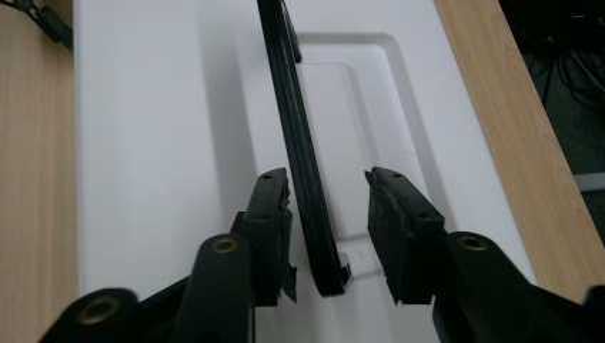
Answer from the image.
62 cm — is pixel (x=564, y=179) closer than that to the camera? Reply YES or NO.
YES

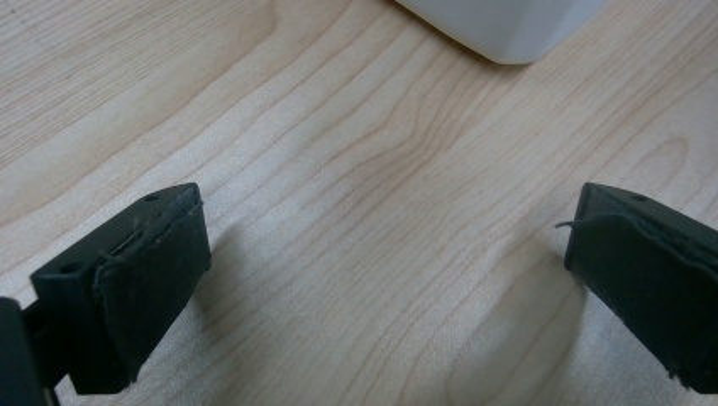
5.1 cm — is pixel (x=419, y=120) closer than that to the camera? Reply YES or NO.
NO

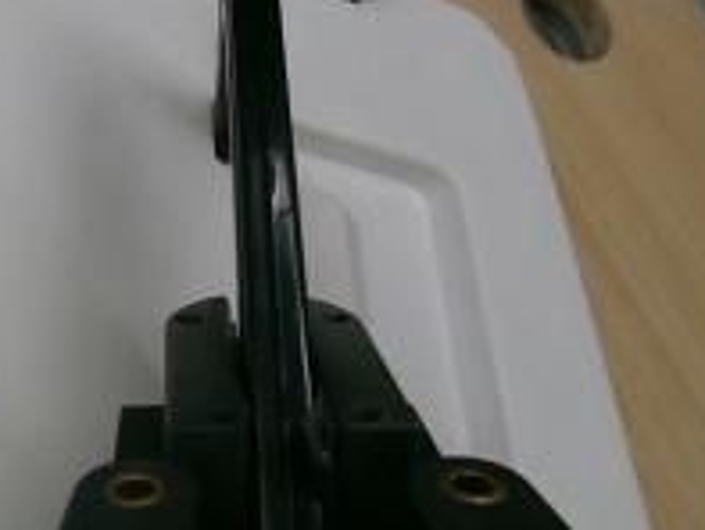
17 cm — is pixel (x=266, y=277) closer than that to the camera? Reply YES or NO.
YES

